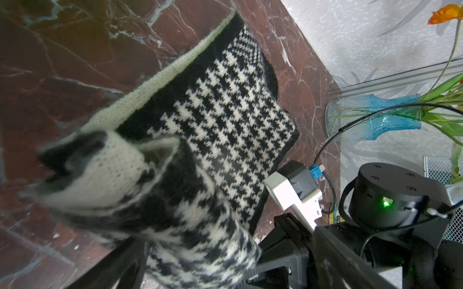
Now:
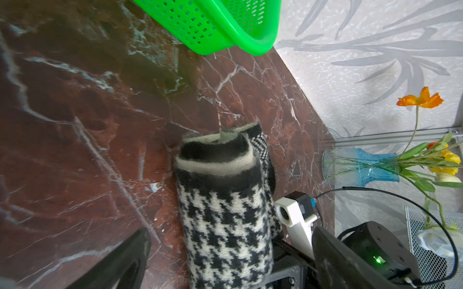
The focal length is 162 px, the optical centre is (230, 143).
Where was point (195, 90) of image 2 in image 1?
[102, 21]
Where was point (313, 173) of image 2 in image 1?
[314, 131]
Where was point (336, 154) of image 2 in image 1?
[343, 106]
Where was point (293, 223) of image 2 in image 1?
[284, 207]
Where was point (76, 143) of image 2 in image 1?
out of view
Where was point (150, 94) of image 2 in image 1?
out of view
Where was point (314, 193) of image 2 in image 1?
[316, 154]
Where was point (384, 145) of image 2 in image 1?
[401, 87]
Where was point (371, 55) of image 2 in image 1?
out of view
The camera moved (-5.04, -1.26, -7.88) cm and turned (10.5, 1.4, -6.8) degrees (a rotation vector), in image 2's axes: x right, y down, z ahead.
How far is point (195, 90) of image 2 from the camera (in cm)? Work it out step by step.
In image 1: (102, 21)
Lens distortion: small, but non-square pixels can throw off triangulation
Depth ≈ 22.7 cm
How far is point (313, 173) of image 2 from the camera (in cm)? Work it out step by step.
In image 1: (314, 131)
Lens distortion: small
Without the rotation = (314, 131) rotated by (-10.5, -1.4, 6.8) degrees = (309, 170)
Parallax in x = 309 - 313 = -4 px, too small to triangulate
Depth ≈ 52.9 cm
